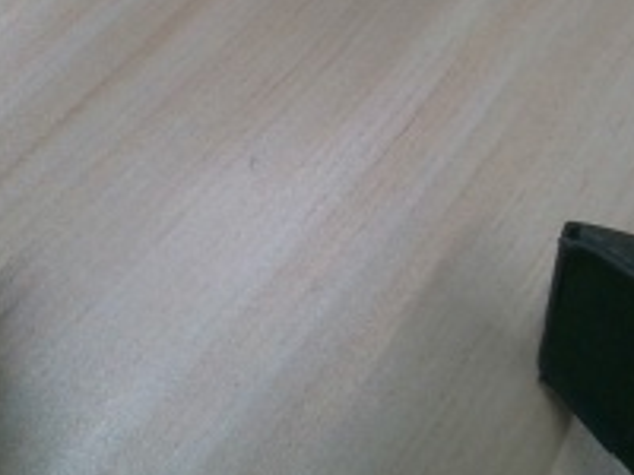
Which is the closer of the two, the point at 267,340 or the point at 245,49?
the point at 267,340

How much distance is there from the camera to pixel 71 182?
11.3 cm

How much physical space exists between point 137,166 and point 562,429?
0.08 metres

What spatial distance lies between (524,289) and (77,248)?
0.239 ft

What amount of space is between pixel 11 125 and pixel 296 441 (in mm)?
73

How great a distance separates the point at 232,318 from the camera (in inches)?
4.26

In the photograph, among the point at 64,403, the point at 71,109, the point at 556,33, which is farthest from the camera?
the point at 556,33

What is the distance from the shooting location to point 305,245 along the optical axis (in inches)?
4.57

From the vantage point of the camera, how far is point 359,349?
0.361ft

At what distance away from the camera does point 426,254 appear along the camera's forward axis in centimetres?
11.9

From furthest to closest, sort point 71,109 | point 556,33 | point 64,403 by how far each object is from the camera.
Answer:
point 556,33, point 71,109, point 64,403

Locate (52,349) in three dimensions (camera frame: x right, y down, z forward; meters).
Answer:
(-0.040, 0.017, 0.101)

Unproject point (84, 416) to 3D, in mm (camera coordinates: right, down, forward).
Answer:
(-34, 26, 97)

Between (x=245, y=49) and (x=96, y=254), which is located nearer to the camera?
(x=96, y=254)

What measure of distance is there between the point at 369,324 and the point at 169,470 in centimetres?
3.8

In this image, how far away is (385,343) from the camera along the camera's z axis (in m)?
0.11

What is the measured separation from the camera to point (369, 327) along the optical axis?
0.11 m

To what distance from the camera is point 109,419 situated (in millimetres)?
98

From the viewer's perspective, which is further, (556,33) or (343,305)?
(556,33)

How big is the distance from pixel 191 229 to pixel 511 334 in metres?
0.05

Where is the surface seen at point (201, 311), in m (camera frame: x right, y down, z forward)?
(-0.018, 0.012, 0.108)

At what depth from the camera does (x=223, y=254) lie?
0.11 meters

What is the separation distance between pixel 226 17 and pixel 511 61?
0.06 m
